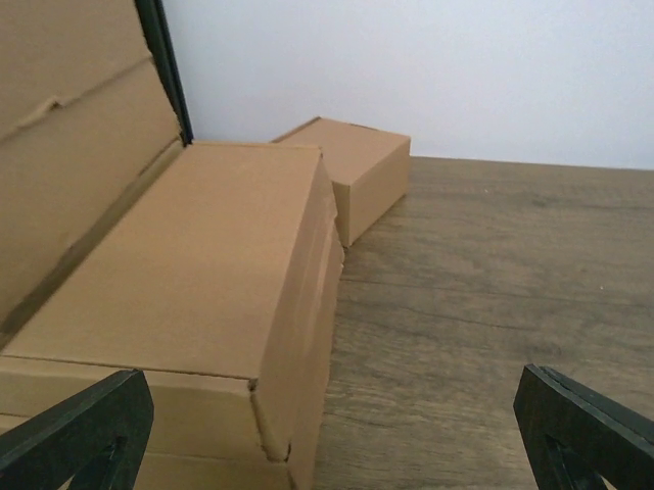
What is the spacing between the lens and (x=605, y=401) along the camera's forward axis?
0.074 meters

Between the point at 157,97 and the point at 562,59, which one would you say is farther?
the point at 562,59

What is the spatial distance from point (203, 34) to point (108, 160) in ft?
1.074

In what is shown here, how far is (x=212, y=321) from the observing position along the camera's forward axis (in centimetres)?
14.6

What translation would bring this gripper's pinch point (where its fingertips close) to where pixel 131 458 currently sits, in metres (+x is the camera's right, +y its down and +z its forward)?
(-0.045, 0.012, -0.008)

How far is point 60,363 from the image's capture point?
13.3cm

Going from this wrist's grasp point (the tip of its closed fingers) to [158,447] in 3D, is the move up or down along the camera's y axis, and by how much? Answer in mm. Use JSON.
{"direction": "down", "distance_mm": 41}

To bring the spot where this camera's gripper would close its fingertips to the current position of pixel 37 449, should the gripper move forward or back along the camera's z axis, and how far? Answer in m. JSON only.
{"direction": "back", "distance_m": 0.034}

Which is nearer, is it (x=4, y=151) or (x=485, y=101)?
(x=4, y=151)

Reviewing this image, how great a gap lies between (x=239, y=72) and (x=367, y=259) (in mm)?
301

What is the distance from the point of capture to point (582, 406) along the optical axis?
0.234ft

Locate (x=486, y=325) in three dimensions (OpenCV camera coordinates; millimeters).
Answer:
(107, 53, 275)

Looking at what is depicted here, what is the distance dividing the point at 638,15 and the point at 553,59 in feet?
0.252

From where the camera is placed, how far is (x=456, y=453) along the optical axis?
20.7 cm

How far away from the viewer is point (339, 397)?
0.234m

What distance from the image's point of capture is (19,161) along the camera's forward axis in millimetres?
154

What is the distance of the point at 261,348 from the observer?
13.6cm

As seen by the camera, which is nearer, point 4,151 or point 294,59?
point 4,151

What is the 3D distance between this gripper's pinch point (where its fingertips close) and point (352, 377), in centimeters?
15.7

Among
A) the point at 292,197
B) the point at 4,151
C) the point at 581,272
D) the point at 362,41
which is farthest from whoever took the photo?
the point at 362,41

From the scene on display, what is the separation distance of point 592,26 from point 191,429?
1.632 ft

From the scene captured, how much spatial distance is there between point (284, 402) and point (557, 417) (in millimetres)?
102

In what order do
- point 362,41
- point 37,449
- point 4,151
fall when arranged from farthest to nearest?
1. point 362,41
2. point 4,151
3. point 37,449

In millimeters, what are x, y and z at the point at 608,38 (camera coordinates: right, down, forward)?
(283, -215, 404)

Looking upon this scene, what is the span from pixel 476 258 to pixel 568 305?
75 millimetres

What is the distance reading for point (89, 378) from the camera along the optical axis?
129 millimetres

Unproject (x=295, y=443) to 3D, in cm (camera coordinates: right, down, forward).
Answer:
(-1.5, 8.3, 17.0)
